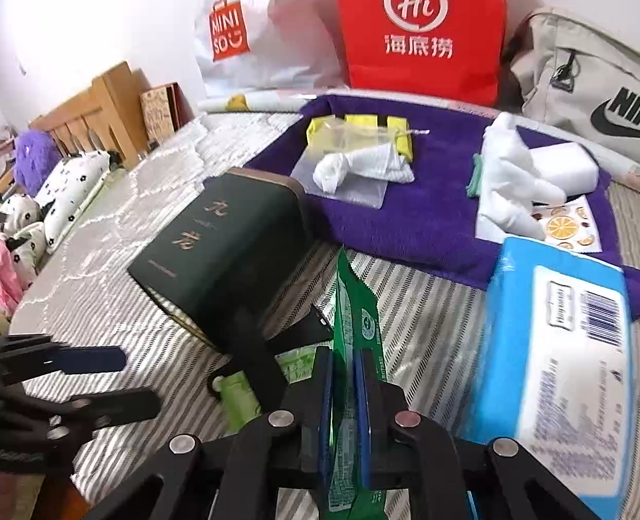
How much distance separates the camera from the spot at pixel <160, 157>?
That's 44.4 centimeters.
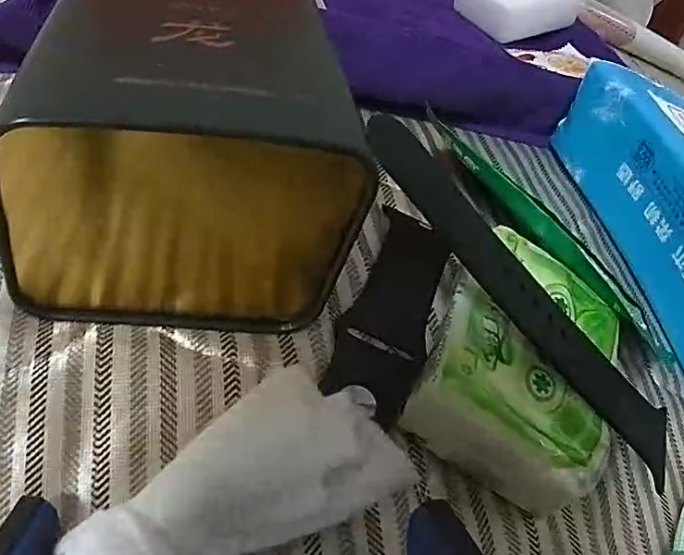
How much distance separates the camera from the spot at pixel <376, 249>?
That's 18.7 centimeters.
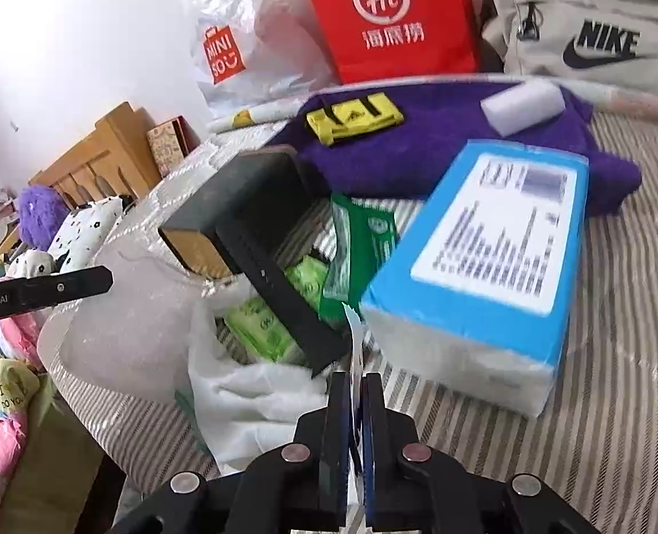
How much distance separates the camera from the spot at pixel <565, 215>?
That's 14.7 centimeters.
